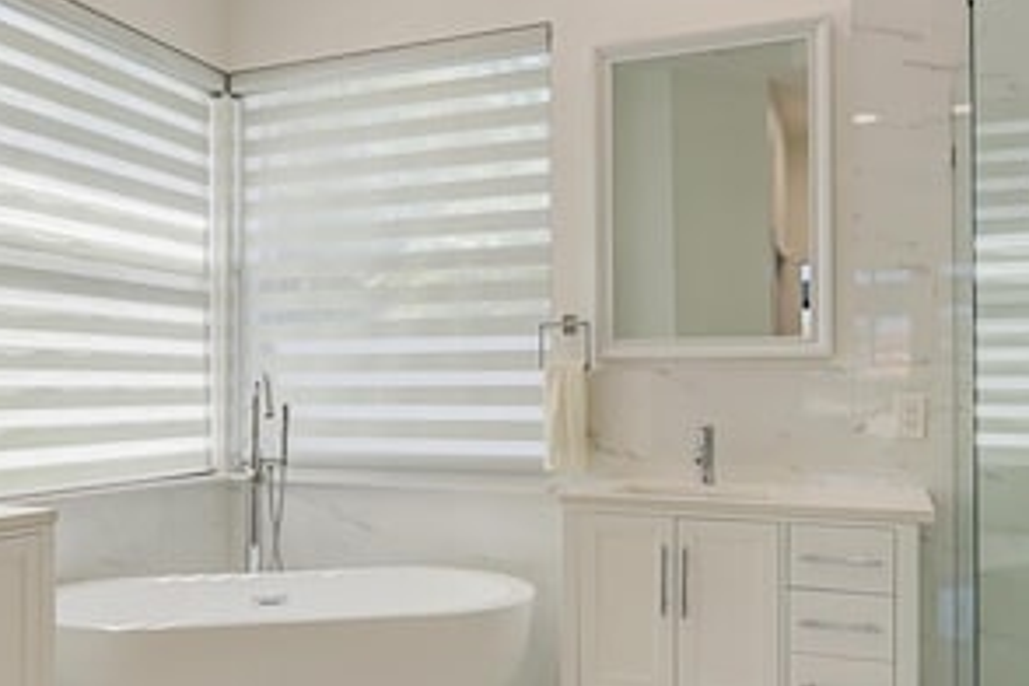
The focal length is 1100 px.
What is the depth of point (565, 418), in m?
3.504
